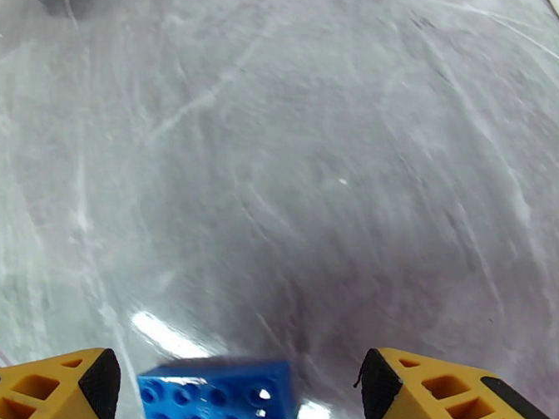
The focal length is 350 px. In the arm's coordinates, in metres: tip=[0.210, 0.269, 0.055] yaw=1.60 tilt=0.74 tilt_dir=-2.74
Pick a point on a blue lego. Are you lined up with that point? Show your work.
Blue lego: pixel (244, 403)
Where the gripper would land if it went straight down: (279, 337)
Offset right in the picture ≈ -0.010 m
Offset up in the picture ≈ -0.024 m
Picture right, in the arm's axes = (cos(yaw), sin(yaw)) = (cos(1.60), sin(1.60)) = (-0.029, 1.000)
Picture up, in the arm's axes = (-sin(yaw), cos(yaw)) = (-1.000, -0.029)
Move = offset right * picture right + offset up * picture up = -0.010 * (-0.029, 1.000) + (-0.024) * (-1.000, -0.029) = (0.024, -0.009) m
New position = tip + move = (0.210, 0.269) + (0.024, -0.009) = (0.234, 0.260) m
Distance to move = sqrt(0.024^2 + (-0.009)^2) = 0.026 m
Lined up (within 0.02 m)? 0.026 >= 0.02, so no
